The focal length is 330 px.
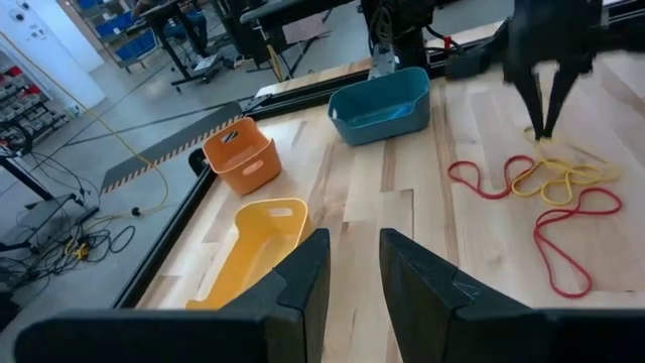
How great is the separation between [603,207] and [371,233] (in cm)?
22.3

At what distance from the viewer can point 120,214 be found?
250.5 cm

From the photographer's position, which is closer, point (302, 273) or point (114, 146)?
point (302, 273)

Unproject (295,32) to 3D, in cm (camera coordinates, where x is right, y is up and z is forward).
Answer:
(-33.6, 172.0, 368.6)

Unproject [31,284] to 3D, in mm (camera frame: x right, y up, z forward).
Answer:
(-2000, -683, 2201)

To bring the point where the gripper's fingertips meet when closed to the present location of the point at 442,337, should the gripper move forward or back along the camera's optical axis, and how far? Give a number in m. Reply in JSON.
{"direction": "back", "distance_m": 0.048}

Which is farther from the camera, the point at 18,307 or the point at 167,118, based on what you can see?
the point at 167,118

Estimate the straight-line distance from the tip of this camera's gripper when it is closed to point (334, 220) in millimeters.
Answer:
307

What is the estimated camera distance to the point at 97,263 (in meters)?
2.11

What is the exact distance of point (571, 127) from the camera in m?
0.39

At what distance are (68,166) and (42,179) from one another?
383 millimetres

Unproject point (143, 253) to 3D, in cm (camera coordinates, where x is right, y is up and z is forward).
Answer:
(-113.2, -42.9, 201.9)

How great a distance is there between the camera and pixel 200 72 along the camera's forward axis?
430.5 centimetres

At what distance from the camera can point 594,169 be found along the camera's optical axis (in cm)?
33.4

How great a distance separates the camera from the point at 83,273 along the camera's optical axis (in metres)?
2.10

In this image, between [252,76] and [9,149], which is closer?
[9,149]

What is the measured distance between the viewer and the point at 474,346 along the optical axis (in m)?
0.05

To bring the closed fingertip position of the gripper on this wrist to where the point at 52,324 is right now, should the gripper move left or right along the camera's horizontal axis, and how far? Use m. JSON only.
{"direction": "left", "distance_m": 0.040}

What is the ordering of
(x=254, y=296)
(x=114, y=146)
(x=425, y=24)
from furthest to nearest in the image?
(x=114, y=146)
(x=425, y=24)
(x=254, y=296)

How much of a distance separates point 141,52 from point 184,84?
1.64 metres

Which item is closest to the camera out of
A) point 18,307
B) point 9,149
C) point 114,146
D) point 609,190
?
point 609,190

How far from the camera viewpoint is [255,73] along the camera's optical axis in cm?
386.3

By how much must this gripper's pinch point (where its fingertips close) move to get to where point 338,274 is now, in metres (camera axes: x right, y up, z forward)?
(0.004, -0.078, 0.244)

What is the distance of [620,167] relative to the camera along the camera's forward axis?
12.79 inches

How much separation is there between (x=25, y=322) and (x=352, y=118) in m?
2.46

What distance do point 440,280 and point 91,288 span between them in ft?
8.02

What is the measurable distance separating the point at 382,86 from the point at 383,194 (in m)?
0.21
